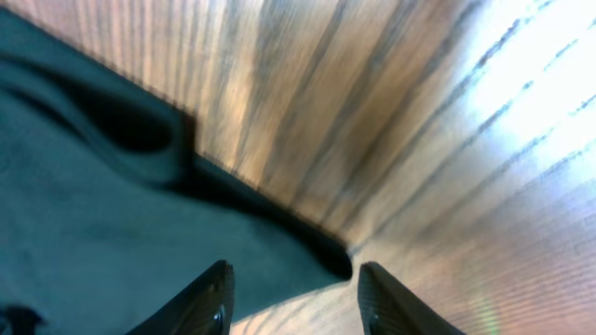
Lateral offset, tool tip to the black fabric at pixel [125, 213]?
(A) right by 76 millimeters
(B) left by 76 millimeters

(B)

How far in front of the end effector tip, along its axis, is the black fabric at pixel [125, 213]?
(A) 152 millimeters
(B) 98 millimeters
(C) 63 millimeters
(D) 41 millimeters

(D)

